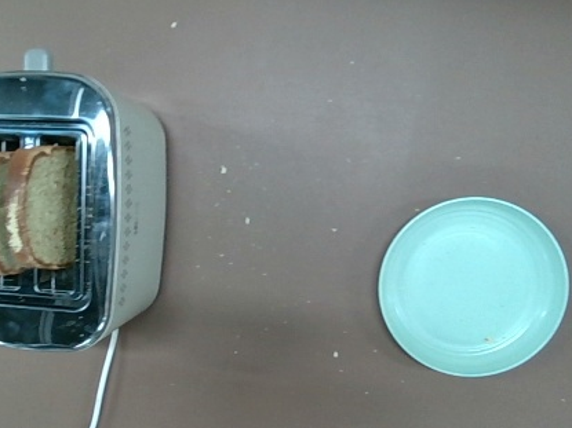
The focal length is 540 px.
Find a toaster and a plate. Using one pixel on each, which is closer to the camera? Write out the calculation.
Toaster: pixel (37, 308), depth ≈ 47.7 cm
Plate: pixel (473, 288), depth ≈ 59.5 cm
Compare the depths: 47.7 < 59.5
Answer: toaster
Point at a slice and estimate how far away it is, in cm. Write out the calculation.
Pixel: (44, 178)
Edge pixels: (42, 146), (42, 267)
Size in pixels = 267 - 146 = 121 px
True size ≈ 10.2 cm
Depth = focal length * true size / size in pixels = 540 * 10.2 / 121 = 45.5 cm
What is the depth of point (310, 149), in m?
0.613
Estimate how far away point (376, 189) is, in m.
0.607
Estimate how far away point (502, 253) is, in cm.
58.7
